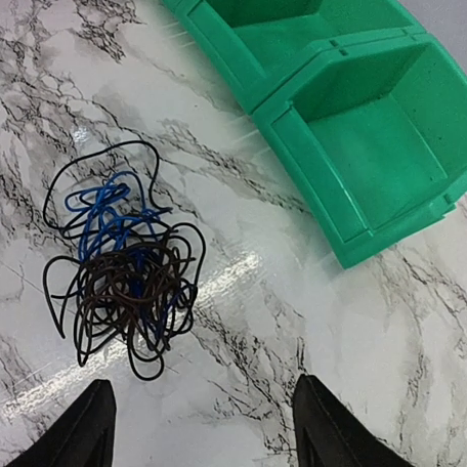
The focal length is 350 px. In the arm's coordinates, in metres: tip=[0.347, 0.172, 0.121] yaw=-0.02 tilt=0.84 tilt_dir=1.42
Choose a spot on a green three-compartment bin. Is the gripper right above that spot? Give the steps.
Green three-compartment bin: pixel (380, 129)
Where the gripper would land: (178, 374)
Offset right in the image ≈ 0.175 m
Offset up in the image ≈ 0.188 m
Image right, in the arm's axes = (cos(yaw), sin(yaw)) = (cos(-0.02), sin(-0.02)) = (1.000, -0.020)
Image up, in the arm's axes = (-sin(yaw), cos(yaw)) = (0.020, 1.000)
Move = offset right * image right + offset up * image up = 0.175 * (1.000, -0.020) + 0.188 * (0.020, 1.000) = (0.179, 0.184) m
New position = tip + move = (0.347, 0.172) + (0.179, 0.184) = (0.526, 0.356) m
Length of the move = sqrt(0.179^2 + 0.184^2) = 0.257 m
Lined up (within 0.02 m)? 0.257 >= 0.02, so no
